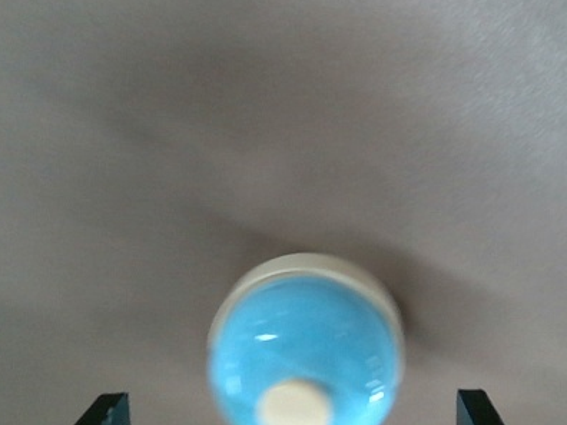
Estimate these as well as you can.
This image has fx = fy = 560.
- How far does the spot at (556, 79) lie from the point of view of this shot?
- 15.5 cm
- From the camera's point of view, is the spot at (153, 129) more than 9.9 cm away?
- yes
- What depth would a depth sensor at the camera report for the spot at (136, 146)?
- 18.2 cm
- Based on this photo, what's the distance between the spot at (153, 129) and the spot at (301, 195)?
- 5.1 cm
- I'd like the distance from the camera to the spot at (446, 201).
- 17.0 cm
- Would you say the spot at (301, 195) lies more than 40 cm from where the camera is?
- no
- I'd like the distance from the camera to the spot at (414, 397).
- 18.9 cm
- i need the depth for the spot at (12, 285)
- 20.3 cm
